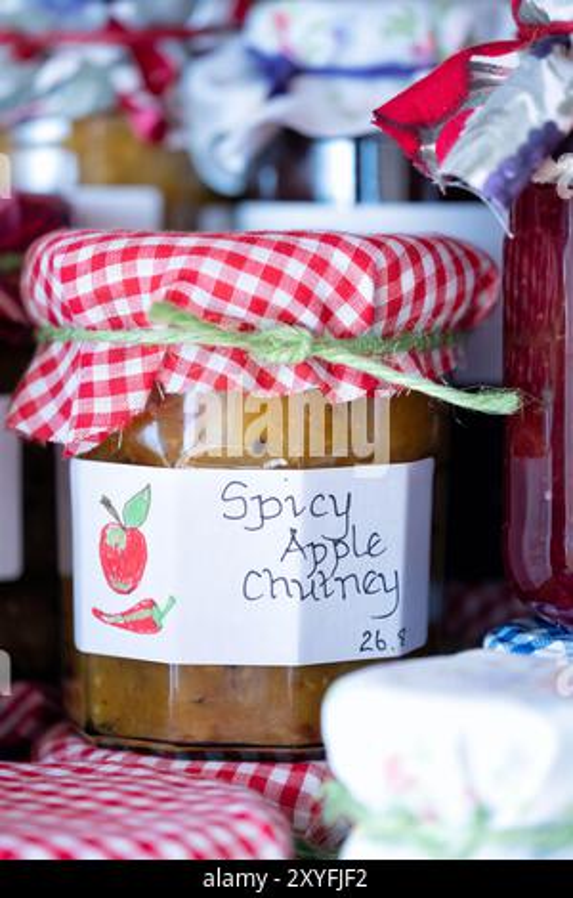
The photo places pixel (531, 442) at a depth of 46.5 cm.
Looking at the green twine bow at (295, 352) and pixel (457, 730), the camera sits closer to pixel (457, 730).
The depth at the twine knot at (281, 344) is 44.4 cm.
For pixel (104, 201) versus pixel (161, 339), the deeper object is pixel (104, 201).
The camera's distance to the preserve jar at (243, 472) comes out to 45.5 cm.
